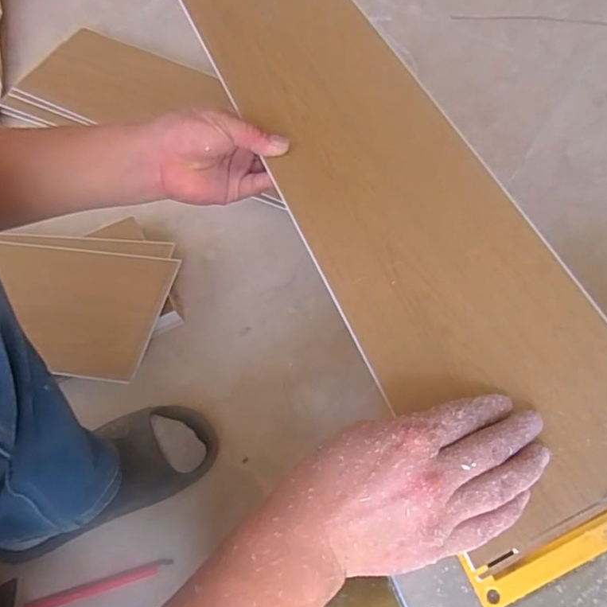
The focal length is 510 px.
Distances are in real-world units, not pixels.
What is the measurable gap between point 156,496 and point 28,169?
14.46 inches

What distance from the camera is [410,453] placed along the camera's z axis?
0.275 meters

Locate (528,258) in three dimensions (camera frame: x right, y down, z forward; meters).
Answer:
(0.182, -0.036, 0.398)

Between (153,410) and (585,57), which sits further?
(585,57)

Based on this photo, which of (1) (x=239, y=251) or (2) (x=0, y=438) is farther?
(1) (x=239, y=251)

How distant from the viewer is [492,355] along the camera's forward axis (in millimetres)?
355

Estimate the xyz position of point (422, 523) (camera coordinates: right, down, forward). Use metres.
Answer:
(0.067, 0.123, 0.274)

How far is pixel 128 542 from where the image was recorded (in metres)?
0.613

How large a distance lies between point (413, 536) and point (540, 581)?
0.306ft

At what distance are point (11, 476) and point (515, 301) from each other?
0.432 meters

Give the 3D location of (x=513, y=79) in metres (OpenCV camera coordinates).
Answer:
(0.387, -0.408, 0.925)

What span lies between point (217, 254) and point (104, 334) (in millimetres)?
200

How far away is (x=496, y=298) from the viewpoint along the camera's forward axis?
38.1 cm

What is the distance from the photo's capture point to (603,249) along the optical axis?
734mm

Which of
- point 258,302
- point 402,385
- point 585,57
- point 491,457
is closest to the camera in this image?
point 491,457

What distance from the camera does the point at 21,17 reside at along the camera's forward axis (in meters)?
1.159

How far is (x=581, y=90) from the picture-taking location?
0.898 m

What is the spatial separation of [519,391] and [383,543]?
0.142m

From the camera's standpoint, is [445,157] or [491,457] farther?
[445,157]

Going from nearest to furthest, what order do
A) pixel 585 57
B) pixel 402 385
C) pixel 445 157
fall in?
pixel 402 385, pixel 445 157, pixel 585 57

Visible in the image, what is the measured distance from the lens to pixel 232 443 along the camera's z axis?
2.147ft

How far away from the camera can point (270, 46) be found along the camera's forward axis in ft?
1.832

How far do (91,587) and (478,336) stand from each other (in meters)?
0.523
